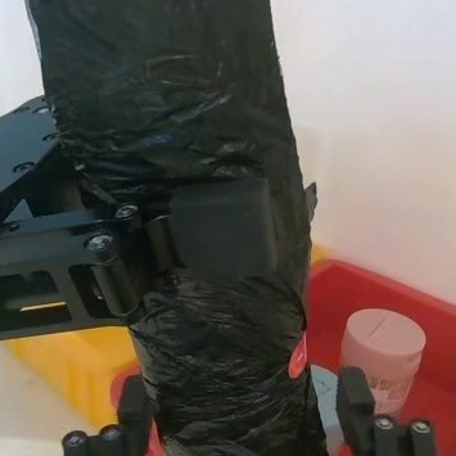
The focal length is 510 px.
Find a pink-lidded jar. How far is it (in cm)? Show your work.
Position in the image: (383, 342)
Edges: (342, 350), (416, 371)
Apparent span = sqrt((416 - 342)^2 + (371 - 350)^2) = 77 px
Physical span: about 4.6 cm
Depth = focal length * physical span / apparent span = 510 * 4.6 / 77 = 30.5 cm
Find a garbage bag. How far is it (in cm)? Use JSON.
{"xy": [163, 75], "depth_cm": 8.2}
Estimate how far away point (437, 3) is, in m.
0.322
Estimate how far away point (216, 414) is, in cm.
12.3
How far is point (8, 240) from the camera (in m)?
0.094
